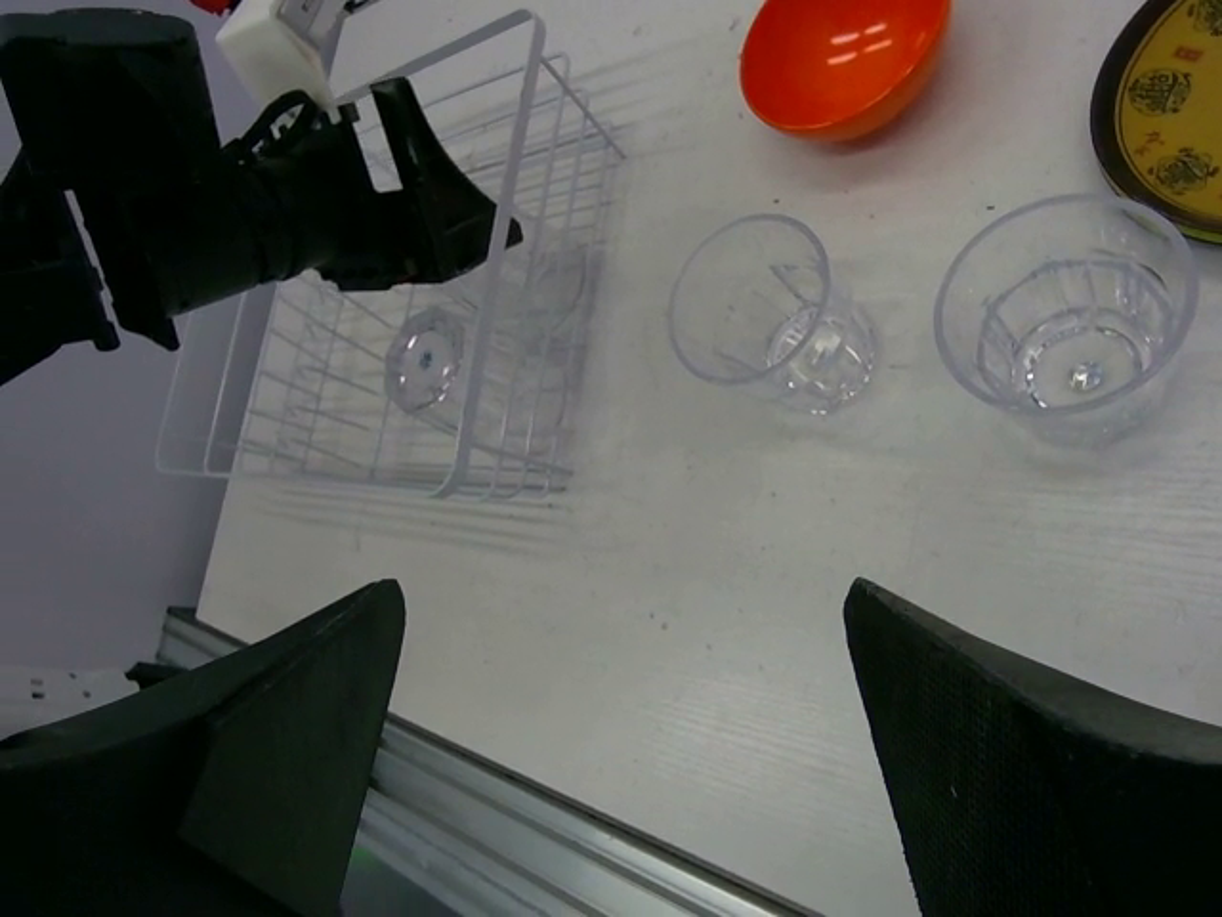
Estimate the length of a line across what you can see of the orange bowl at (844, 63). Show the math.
Physical span: about 10.5 cm
Edge pixels: (739, 71), (932, 71)
Apparent span = 932 - 739 = 193 px
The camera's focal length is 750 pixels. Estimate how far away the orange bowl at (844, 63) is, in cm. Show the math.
Distance = focal length * physical span / apparent span = 750 * 10.5 / 193 = 40.8 cm
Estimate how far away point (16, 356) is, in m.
0.26
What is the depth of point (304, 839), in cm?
10.3
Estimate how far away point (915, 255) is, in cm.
39.3
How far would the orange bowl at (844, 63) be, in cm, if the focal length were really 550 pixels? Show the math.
Distance = focal length * physical span / apparent span = 550 * 10.5 / 193 = 29.9 cm
